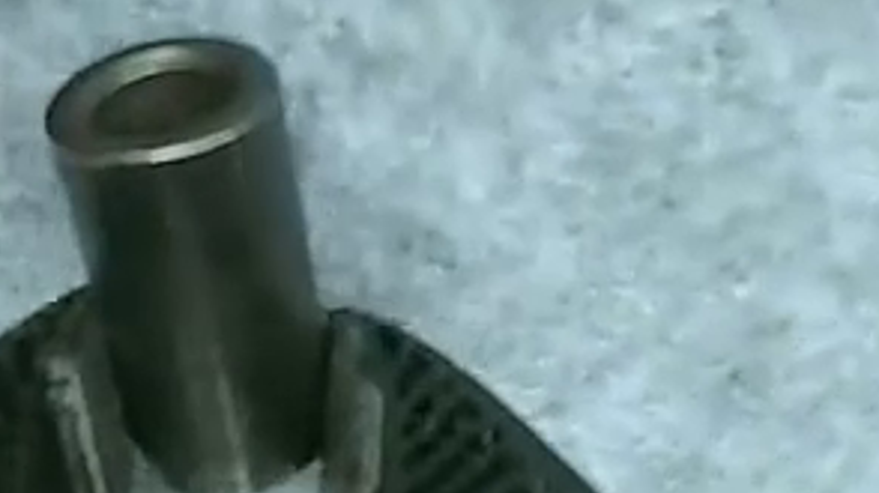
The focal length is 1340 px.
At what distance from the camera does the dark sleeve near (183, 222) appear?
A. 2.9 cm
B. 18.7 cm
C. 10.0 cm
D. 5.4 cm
C
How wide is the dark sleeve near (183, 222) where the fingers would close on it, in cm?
1.7 cm
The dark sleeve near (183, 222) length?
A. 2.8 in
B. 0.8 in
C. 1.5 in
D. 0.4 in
C
